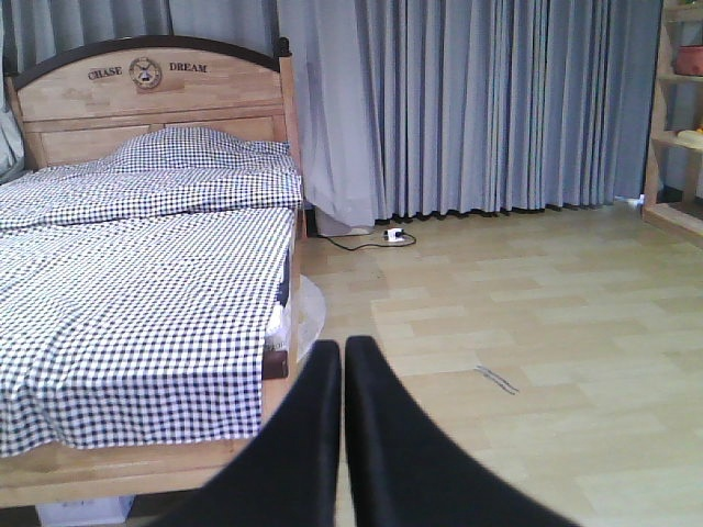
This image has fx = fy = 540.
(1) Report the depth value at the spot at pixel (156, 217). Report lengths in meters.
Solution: 2.02
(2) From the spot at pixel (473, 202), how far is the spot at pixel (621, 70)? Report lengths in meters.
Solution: 1.10
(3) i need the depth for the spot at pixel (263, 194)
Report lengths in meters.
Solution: 2.09
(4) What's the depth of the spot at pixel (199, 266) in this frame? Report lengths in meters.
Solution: 1.52
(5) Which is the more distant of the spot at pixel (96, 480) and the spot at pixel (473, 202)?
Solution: spot at pixel (473, 202)
